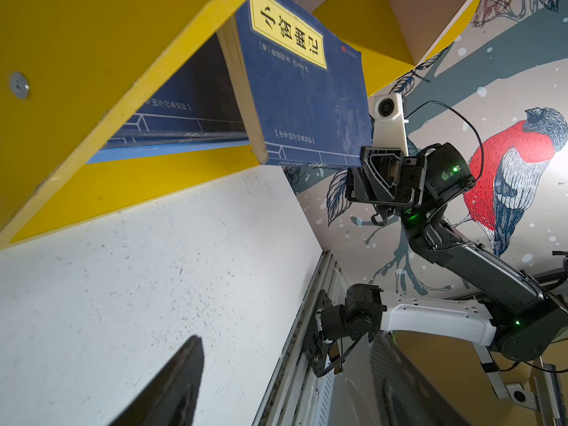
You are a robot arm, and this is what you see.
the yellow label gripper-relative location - 0.00 m to the left / 0.12 m up / 0.15 m forward.
